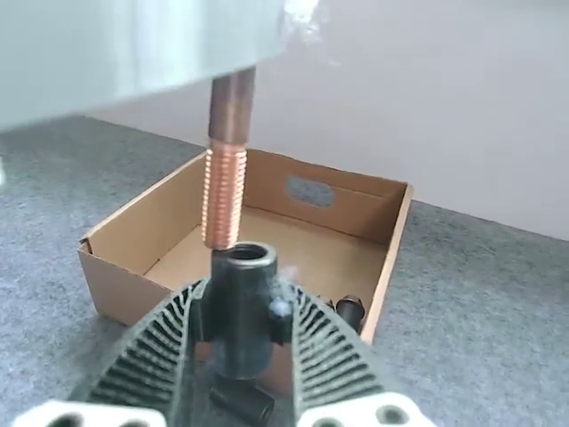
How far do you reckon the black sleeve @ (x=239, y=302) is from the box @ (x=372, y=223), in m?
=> I'd say 0.29 m.
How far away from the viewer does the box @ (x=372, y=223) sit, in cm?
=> It's 38 cm away.
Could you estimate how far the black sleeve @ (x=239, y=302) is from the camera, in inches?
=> Roughly 4 in.
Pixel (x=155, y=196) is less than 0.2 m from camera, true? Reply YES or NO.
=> NO.
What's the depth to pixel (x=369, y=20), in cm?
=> I'd say 39 cm.
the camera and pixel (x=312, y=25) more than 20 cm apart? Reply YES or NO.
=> YES.
